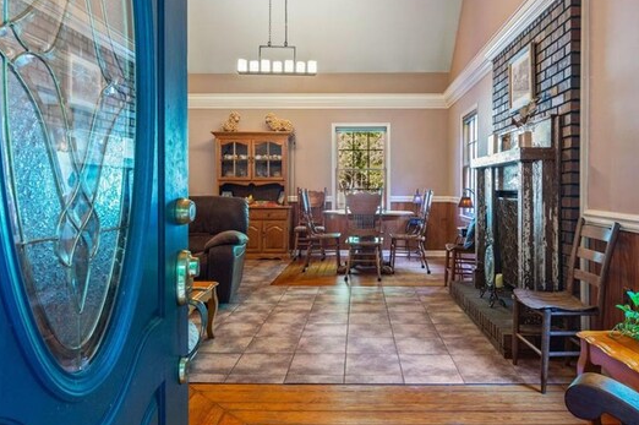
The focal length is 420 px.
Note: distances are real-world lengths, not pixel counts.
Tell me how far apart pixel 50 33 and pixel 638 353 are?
202cm

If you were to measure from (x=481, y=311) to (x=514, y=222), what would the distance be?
760 millimetres

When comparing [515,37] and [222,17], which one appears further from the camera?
[222,17]

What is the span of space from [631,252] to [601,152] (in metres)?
0.65

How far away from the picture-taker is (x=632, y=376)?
4.81ft

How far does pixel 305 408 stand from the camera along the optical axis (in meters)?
2.24

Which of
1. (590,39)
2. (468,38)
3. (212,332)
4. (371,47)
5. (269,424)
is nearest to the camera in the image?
(269,424)

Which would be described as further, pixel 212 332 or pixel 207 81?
pixel 207 81

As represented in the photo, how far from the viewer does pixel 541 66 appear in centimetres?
310

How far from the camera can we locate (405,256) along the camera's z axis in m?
6.83

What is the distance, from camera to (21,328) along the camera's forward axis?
491 mm

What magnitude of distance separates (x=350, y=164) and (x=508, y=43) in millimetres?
3843

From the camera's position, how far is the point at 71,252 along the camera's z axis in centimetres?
64

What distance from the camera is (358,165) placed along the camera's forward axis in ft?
24.0

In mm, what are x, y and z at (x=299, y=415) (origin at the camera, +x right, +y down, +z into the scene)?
(-97, 1032, 2181)

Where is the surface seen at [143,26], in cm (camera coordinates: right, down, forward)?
(-33, -35, 80)

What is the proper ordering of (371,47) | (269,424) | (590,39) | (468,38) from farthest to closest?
(371,47), (468,38), (590,39), (269,424)

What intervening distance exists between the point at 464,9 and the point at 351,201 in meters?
3.42

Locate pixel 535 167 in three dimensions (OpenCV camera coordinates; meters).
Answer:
(1.50, -0.31, 2.78)

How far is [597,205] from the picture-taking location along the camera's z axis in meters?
2.56

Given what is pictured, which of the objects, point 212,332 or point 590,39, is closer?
point 590,39

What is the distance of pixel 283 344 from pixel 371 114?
4999 millimetres

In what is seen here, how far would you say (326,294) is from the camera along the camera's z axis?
4.53m
